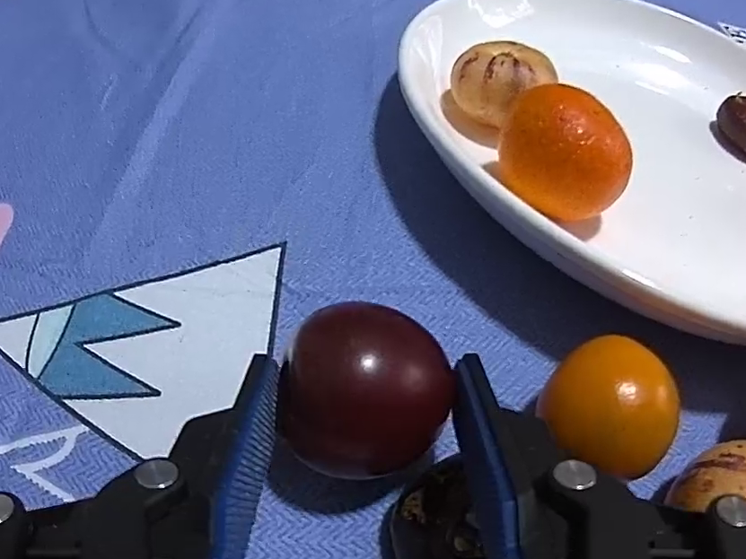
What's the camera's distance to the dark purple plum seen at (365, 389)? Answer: 10.3 centimetres.
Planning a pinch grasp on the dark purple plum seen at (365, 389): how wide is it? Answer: 3.6 centimetres.
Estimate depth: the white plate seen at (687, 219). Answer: 19.8 centimetres.
